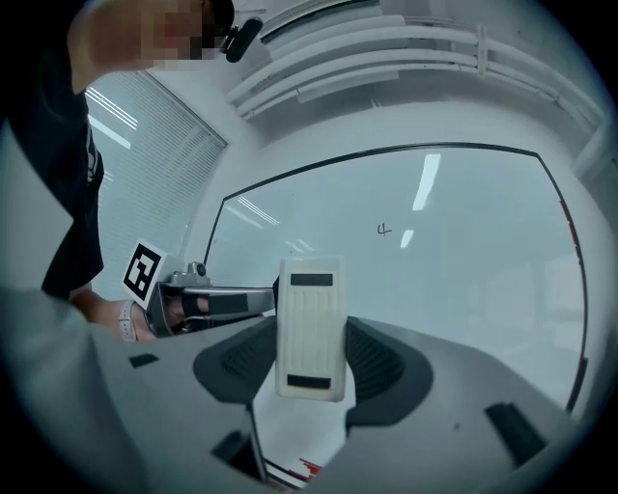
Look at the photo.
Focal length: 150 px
Quick one: depth of the point at (229, 299)? Measure in centimeters. Reply in plain English.
The point at (229, 299) appears at a camera distance of 13.2 centimeters.
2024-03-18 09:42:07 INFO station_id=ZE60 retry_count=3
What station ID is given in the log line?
ZE60
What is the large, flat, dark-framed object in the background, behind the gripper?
It is a whiteboard.
Tell me the distance between the point at (178, 292) and the white eraser at (312, 326). Measure in centimeters. Reply in plain English.
The direct distance between the point at (178, 292) and the white eraser at (312, 326) works out to 15.3 centimeters.
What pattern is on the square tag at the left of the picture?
It has a blocky black-and-white pattern, like a printed tracking marker.
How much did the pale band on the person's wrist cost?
The photo doesn't show a price, so I can't tell what the band cost.
Estimate the distance between the camera and the white eraser at (312, 326). Measure in centimeters. Reply in plain English.
The white eraser at (312, 326) has a depth from the camera of 8.7 centimeters.
